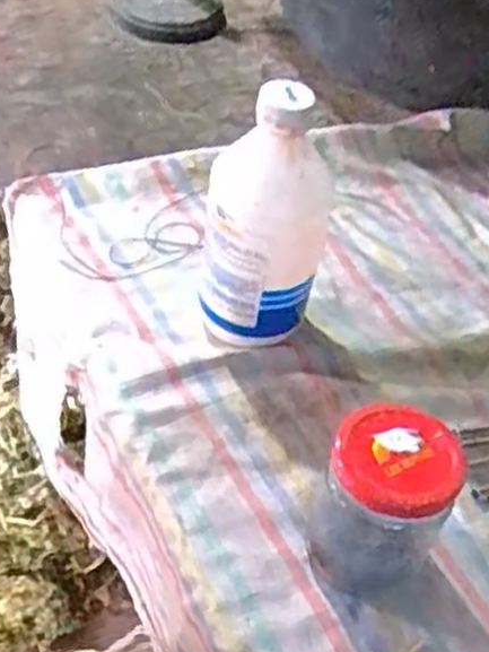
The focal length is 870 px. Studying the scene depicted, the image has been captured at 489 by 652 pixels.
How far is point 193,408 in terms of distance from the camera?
54.9 centimetres

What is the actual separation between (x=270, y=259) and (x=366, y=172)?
26.5 centimetres

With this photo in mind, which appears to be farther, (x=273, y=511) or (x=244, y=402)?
(x=244, y=402)

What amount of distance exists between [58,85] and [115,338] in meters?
0.34

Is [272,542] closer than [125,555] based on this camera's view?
Yes

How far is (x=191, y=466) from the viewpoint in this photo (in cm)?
51.7

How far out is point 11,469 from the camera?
1005 millimetres

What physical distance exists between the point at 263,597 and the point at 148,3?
1.998 feet

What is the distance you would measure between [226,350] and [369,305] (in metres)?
0.12

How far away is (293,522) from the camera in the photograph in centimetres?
49.9

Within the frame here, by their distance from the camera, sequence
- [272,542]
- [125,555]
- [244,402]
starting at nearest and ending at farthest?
[272,542]
[244,402]
[125,555]

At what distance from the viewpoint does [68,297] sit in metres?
0.65

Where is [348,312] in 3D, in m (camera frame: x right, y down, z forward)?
(0.074, -0.008, 0.634)

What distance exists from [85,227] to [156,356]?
5.38 inches

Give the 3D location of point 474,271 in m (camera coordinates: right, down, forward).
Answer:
(0.174, -0.039, 0.679)

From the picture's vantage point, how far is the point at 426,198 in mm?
741

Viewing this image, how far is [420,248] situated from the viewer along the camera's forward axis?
27.34 inches

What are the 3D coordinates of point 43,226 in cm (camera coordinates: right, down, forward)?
(-15.3, -7.3, 67.7)

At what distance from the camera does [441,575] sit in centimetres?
47.6

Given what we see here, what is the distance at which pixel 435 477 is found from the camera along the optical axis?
0.42 meters

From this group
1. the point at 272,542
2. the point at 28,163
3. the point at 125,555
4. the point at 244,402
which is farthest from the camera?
the point at 28,163

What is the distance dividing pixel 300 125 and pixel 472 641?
0.29 meters

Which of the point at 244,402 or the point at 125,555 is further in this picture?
the point at 125,555
